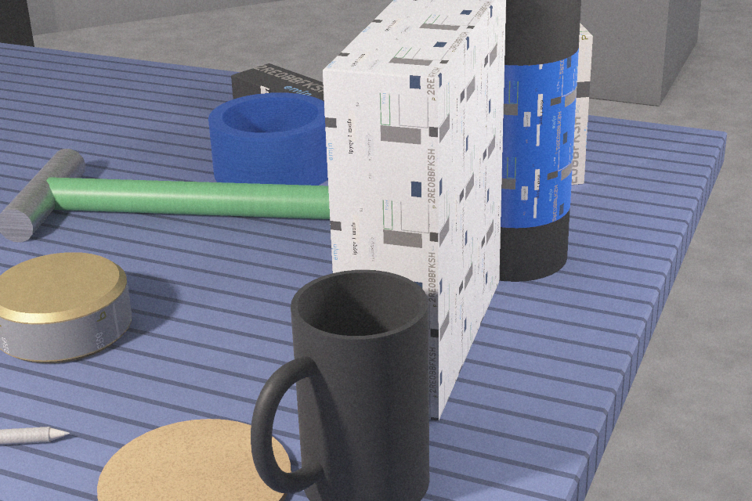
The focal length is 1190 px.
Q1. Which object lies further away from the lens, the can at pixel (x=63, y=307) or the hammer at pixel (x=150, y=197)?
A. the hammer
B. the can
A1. A

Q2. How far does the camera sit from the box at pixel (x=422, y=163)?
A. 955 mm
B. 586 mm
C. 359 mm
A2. B

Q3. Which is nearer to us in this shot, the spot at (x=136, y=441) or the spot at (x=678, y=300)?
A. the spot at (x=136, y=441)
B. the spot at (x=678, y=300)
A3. A

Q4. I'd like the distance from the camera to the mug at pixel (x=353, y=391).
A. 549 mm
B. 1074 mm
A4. A

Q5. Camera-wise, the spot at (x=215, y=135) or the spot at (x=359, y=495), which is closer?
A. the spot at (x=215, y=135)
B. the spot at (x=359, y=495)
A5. B

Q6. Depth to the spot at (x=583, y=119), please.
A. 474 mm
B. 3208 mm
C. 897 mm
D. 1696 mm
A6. C

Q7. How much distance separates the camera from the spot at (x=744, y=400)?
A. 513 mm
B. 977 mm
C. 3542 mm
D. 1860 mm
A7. D

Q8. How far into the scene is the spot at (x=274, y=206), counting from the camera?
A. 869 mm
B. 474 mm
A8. A

